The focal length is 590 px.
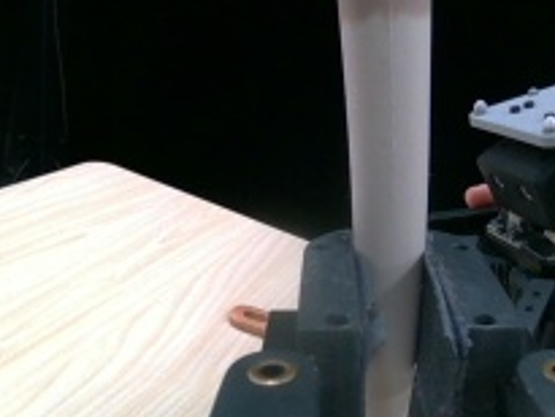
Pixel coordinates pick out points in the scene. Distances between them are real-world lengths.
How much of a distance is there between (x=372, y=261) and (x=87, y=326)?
1.235 feet

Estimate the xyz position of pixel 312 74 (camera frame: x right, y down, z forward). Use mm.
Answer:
(78, -281, 1252)

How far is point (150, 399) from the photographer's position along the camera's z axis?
36.8 centimetres

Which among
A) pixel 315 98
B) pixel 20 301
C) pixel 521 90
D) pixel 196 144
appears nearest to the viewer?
pixel 20 301

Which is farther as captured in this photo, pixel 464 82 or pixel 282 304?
pixel 464 82

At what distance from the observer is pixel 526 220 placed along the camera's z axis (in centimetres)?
24.4

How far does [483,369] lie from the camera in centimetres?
6.7

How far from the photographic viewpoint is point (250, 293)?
49.6cm

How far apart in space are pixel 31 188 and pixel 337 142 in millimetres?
781

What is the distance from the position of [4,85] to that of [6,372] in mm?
1153

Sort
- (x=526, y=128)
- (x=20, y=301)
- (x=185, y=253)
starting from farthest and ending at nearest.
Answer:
(x=185, y=253) > (x=20, y=301) > (x=526, y=128)

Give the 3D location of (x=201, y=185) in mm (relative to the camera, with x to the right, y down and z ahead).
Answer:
(-180, -54, 1461)

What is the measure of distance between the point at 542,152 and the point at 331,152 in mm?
1062

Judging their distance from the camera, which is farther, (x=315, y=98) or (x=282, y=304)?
(x=315, y=98)

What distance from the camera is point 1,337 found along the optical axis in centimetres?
40.0

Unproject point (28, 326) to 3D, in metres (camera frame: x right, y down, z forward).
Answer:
(-0.169, 0.081, 0.413)

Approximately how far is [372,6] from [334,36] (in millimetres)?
1188

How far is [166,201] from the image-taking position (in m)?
0.624

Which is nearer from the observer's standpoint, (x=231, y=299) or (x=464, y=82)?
(x=231, y=299)

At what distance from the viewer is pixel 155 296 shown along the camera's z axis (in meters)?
0.471

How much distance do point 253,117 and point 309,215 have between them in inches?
10.02

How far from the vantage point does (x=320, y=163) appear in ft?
4.283

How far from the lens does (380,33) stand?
71 millimetres
